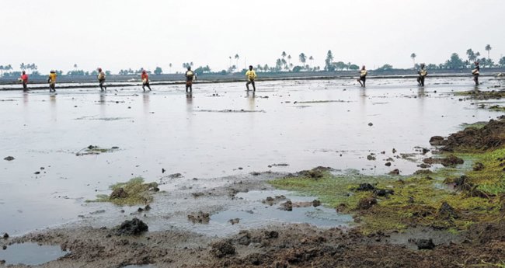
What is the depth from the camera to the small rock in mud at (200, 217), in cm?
650.6
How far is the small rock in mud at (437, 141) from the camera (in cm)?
1172.7
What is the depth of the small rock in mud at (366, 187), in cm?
756.6
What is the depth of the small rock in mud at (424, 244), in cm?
517.2
